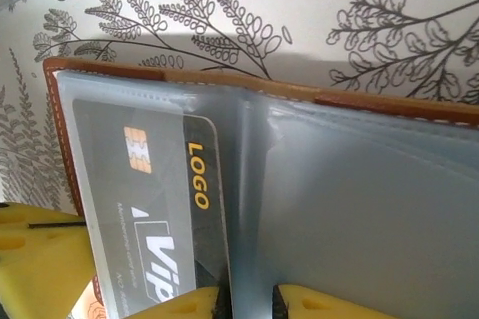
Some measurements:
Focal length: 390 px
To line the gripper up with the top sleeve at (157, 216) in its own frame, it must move 1.5 cm up.
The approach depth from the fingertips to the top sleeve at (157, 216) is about 1.6 cm.
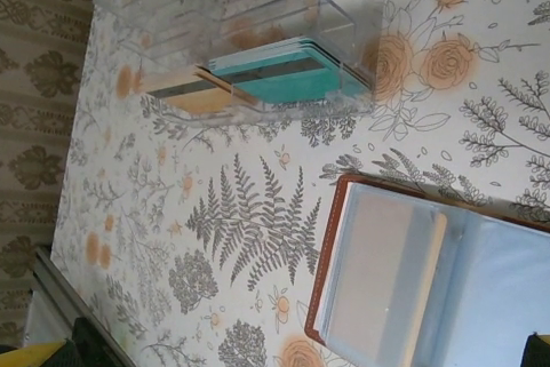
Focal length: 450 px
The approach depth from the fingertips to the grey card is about 12.8 cm.
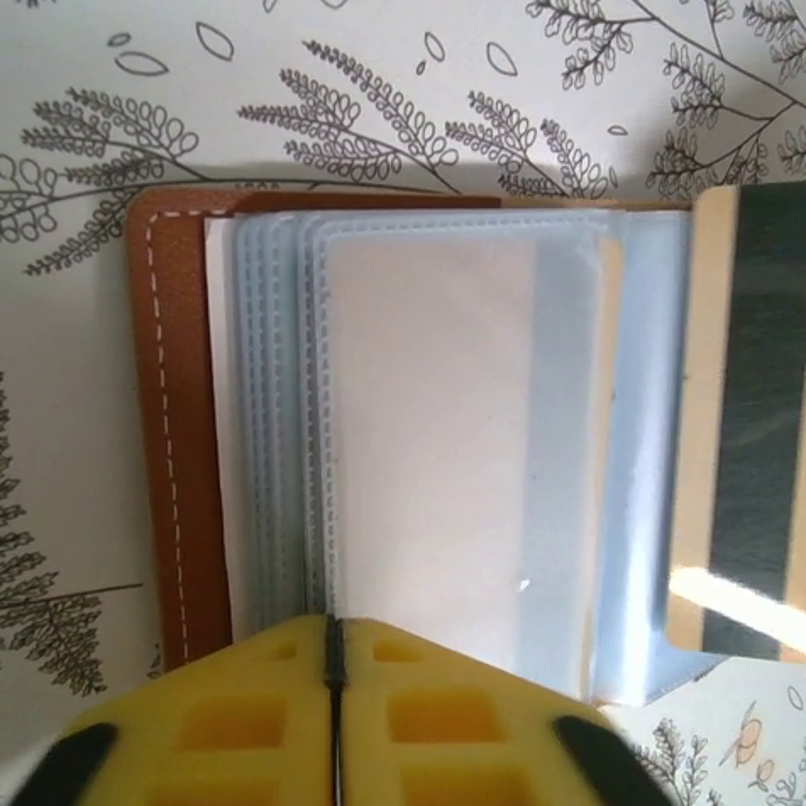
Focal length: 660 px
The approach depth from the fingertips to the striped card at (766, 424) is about 2.5 cm.
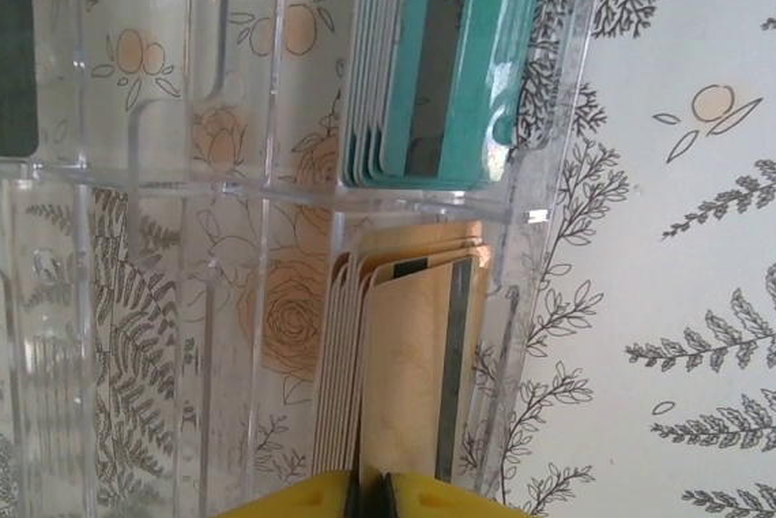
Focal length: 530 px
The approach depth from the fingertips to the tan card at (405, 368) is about 1.6 cm.
